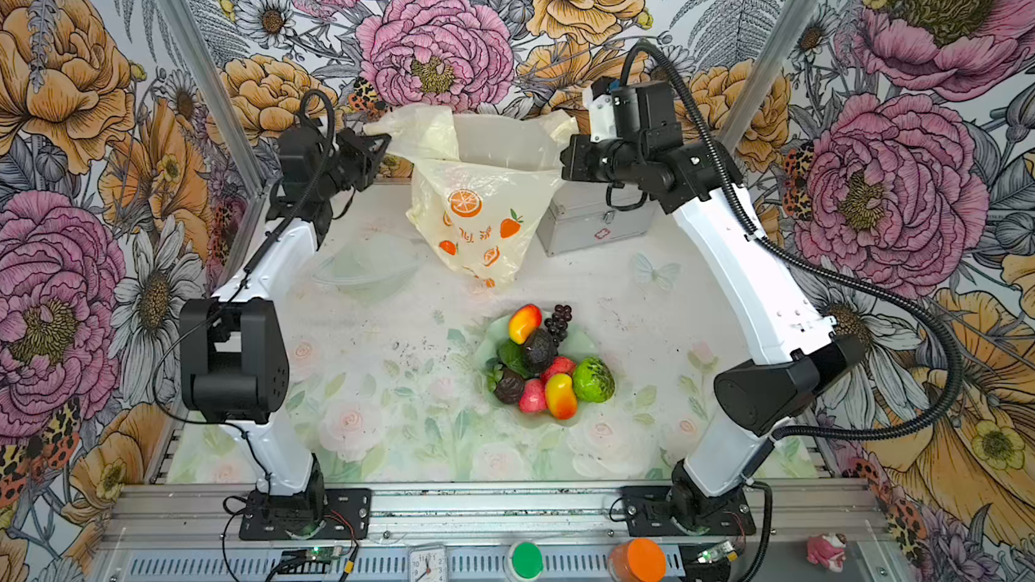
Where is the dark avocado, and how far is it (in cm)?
(541, 347), 83.0 cm
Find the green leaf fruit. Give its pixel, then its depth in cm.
(511, 354), 86.4 cm
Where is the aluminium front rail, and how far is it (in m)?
(847, 508), 0.768 m
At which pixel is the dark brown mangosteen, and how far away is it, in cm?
(510, 388), 80.8 cm
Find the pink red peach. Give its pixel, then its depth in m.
(532, 399), 0.814 m
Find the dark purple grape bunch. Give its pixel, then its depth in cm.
(557, 325), 90.3 cm
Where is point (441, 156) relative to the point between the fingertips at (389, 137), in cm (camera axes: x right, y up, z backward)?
9.7, -3.8, 1.2
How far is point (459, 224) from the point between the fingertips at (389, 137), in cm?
20.8
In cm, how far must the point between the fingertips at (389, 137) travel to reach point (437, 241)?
21.5
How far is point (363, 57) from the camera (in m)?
1.02
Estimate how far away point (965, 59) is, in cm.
63.7
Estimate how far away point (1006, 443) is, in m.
0.59
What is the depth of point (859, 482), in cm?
80.1
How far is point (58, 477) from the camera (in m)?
0.66
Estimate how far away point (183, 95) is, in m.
0.97
